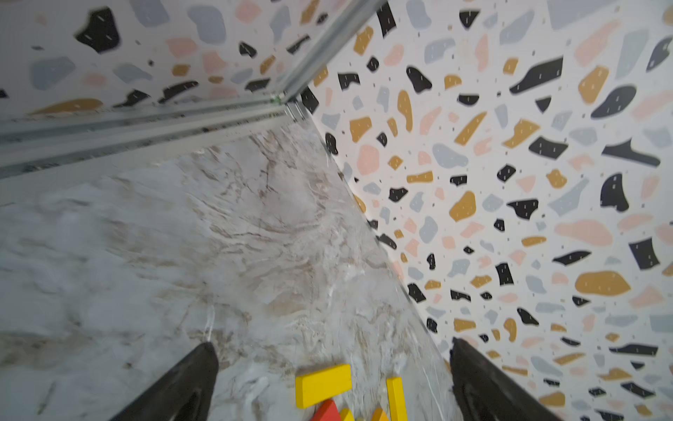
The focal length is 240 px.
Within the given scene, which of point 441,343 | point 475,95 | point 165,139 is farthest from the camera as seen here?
point 441,343

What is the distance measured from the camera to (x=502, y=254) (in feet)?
1.523

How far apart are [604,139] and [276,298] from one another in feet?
1.641

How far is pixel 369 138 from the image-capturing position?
478mm

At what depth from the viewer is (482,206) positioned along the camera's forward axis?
442 millimetres

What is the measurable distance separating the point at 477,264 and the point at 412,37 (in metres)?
0.418

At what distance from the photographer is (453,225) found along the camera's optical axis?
48.2 cm

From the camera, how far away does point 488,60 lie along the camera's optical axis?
13.77 inches

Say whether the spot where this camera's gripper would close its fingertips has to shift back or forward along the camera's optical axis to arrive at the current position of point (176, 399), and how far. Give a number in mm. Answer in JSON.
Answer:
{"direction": "back", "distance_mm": 24}

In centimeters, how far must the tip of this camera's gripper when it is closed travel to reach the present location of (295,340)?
23.9

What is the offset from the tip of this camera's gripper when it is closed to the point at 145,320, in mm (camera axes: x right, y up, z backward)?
(-164, -32, -112)

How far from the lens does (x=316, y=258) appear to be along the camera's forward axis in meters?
0.381

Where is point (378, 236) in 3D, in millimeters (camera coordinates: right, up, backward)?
(111, -39, -571)

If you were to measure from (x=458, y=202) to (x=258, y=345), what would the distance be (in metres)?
0.414

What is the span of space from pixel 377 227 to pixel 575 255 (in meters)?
0.353

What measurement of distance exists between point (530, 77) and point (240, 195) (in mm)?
438

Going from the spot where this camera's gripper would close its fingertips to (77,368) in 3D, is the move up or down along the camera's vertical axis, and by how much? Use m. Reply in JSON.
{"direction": "down", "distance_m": 0.051}

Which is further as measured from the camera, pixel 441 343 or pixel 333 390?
pixel 441 343

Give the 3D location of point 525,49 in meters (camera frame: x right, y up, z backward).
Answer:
(0.269, 0.221, -0.327)

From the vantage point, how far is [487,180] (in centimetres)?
42.0

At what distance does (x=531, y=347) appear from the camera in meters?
0.521

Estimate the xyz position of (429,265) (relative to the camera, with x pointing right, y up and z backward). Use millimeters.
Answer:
(224, -99, -543)

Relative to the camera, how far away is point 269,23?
31.3 cm

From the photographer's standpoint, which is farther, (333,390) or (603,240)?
(603,240)

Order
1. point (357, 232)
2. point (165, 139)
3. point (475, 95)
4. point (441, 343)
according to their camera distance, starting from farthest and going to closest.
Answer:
1. point (441, 343)
2. point (357, 232)
3. point (475, 95)
4. point (165, 139)

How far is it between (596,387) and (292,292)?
68.0cm

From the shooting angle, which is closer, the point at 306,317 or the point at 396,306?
the point at 306,317
